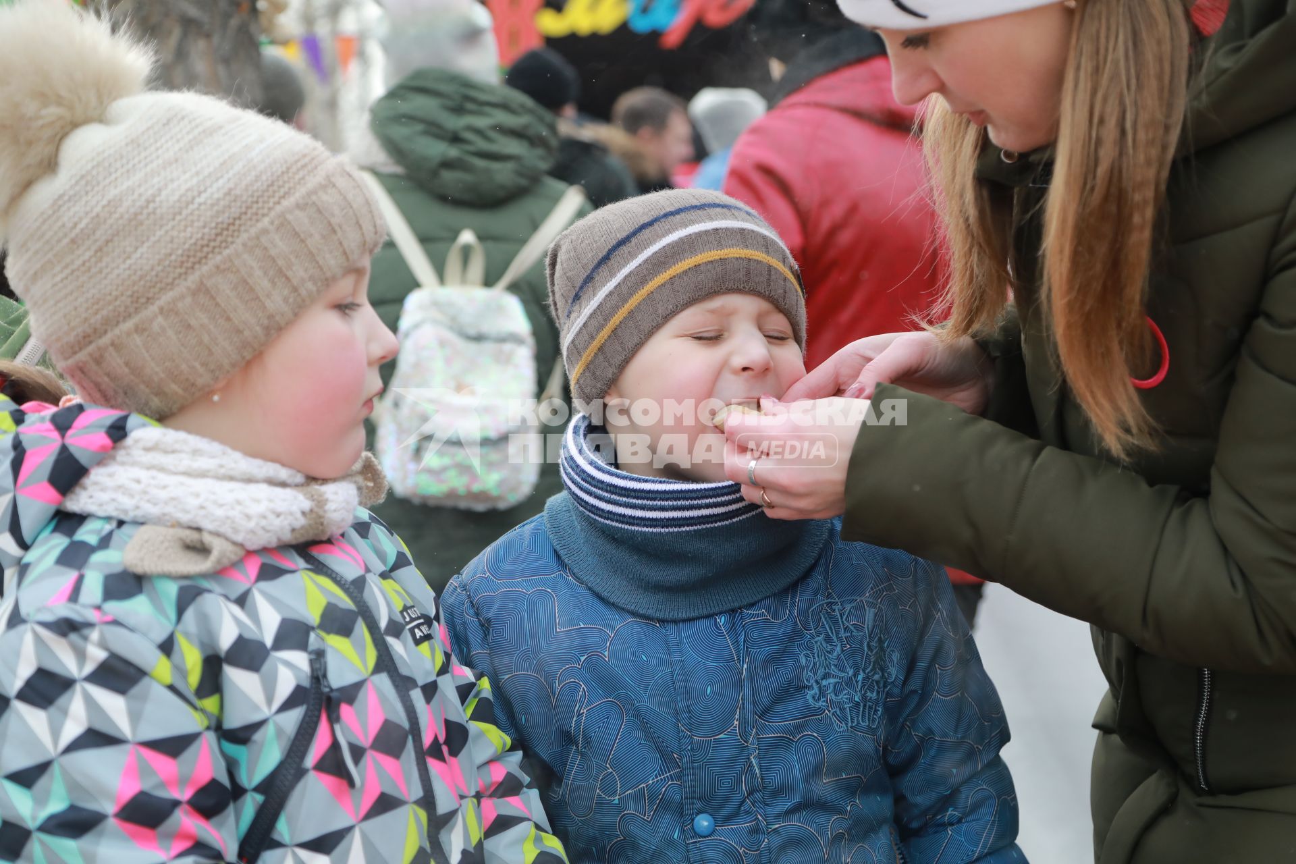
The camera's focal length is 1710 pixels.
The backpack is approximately 0.19m in width.
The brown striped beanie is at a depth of 1.49m.
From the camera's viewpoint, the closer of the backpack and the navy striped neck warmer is the navy striped neck warmer.
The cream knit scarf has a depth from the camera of 1.21m.
